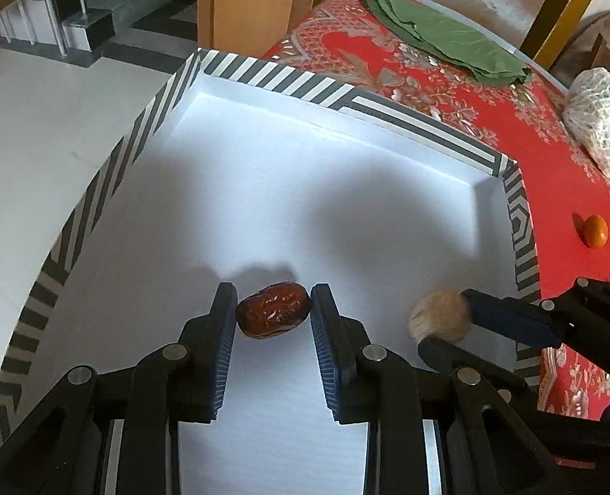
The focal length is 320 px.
Guess how far point <36, 333> is from the lens. (in centimeters) Roughly is fine. Leave out the unit. 9
Could you check which is nearer to the camera, the date at <274, 316> or the tray at <431, 130>? date
Tell me which of point <311, 464> and point <164, 481> is more distant from the lens. point <311, 464>
